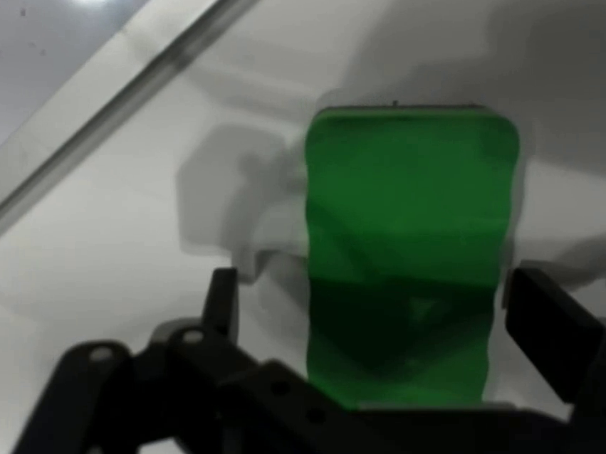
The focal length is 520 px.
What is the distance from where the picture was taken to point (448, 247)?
0.145 meters

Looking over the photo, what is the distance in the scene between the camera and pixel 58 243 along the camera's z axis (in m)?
0.179

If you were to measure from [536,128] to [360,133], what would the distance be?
0.054 metres

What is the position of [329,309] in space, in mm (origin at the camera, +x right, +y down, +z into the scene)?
(8, 25, 156)

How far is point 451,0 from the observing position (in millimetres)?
143

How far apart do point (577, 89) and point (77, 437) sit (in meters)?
0.149

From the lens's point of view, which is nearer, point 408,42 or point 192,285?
point 408,42

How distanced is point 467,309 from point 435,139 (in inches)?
1.97

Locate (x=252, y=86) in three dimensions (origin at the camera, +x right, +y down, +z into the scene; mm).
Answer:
(-15, -42, 155)

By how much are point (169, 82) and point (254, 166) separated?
0.036m

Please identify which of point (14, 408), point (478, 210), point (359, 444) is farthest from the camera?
point (14, 408)

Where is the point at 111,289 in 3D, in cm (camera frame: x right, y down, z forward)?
(-6.9, 2.2, 18.4)

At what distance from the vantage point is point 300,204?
0.167 metres

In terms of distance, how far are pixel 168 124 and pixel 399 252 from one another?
0.265 ft

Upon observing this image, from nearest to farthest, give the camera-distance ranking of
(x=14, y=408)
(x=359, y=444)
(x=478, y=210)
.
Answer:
(x=359, y=444), (x=478, y=210), (x=14, y=408)

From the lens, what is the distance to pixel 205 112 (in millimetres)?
159

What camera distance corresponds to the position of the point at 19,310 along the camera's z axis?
0.625 feet

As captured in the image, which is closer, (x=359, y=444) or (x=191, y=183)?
(x=359, y=444)

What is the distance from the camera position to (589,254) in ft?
0.542

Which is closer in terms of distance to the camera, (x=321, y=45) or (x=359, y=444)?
(x=359, y=444)

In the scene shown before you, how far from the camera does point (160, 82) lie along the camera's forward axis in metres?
0.156

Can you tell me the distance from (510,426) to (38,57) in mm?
153

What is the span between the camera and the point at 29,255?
182 mm
